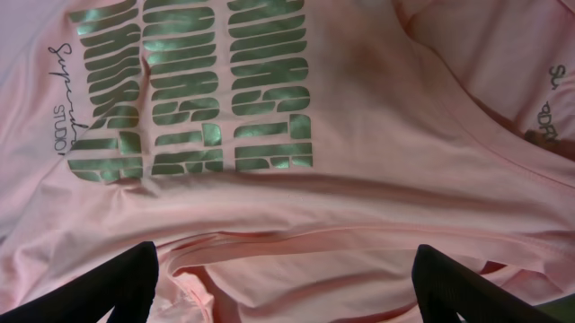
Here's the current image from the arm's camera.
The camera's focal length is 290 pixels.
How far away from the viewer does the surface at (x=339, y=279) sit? 22.4 cm
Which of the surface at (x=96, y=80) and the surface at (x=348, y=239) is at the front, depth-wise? The surface at (x=348, y=239)
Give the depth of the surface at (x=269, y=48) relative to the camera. 23.0 cm
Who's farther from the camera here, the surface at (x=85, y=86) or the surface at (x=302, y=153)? The surface at (x=85, y=86)
